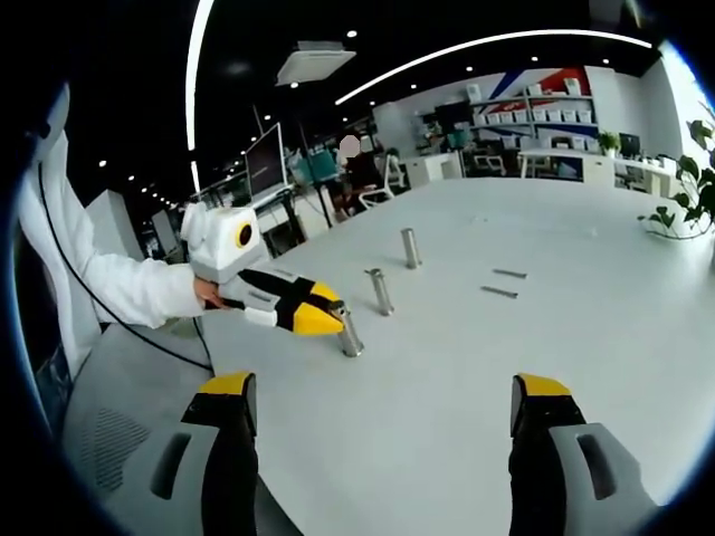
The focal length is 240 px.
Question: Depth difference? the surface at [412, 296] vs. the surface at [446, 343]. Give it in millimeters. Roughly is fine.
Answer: 91mm

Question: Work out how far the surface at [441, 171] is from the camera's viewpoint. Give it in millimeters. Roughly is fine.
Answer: 3498mm

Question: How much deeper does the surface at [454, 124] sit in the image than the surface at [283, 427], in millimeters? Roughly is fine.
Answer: 3153mm

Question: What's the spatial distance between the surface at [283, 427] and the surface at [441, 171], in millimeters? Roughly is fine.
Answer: 3969mm

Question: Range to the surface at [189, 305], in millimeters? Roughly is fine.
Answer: 212mm

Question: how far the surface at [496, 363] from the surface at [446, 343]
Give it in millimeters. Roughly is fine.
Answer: 60mm

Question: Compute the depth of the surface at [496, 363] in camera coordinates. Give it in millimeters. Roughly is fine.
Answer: 189mm

